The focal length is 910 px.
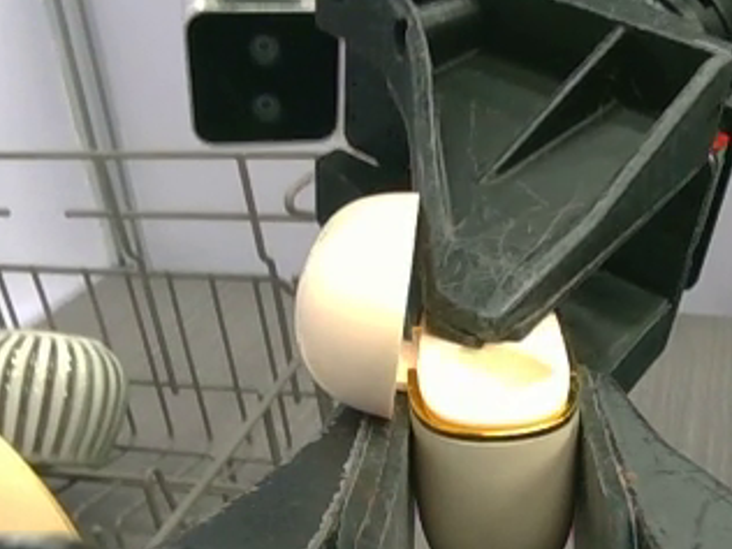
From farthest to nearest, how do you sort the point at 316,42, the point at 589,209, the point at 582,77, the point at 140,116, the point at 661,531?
1. the point at 140,116
2. the point at 316,42
3. the point at 582,77
4. the point at 589,209
5. the point at 661,531

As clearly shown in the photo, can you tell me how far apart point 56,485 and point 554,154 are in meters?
0.491

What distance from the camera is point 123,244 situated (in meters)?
1.030

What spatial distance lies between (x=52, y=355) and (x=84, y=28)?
0.512 metres

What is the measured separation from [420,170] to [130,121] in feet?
2.936

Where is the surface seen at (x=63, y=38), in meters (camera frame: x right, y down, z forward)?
(-0.295, -0.234, 0.958)

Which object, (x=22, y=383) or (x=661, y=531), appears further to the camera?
(x=22, y=383)

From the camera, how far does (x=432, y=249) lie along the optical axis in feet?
0.450

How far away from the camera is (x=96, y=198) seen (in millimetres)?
1026

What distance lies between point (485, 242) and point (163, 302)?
2.689 ft

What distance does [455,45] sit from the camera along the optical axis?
0.191 m

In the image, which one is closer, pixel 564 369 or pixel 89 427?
pixel 564 369

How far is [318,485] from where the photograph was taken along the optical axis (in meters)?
0.095

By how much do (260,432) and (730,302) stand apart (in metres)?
0.440

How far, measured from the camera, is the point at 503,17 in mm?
190

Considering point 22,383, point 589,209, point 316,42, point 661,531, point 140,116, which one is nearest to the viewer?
point 661,531

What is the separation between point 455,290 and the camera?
5.10 inches

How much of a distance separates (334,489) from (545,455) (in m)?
0.030

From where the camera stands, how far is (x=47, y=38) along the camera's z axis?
3.113 feet

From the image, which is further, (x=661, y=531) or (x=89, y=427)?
(x=89, y=427)

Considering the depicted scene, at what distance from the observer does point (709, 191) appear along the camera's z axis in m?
0.188

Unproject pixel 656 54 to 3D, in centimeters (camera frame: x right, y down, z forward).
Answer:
(5.6, -4.3, 17.0)

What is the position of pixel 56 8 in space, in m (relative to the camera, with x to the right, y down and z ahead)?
(-0.298, -0.261, 0.947)
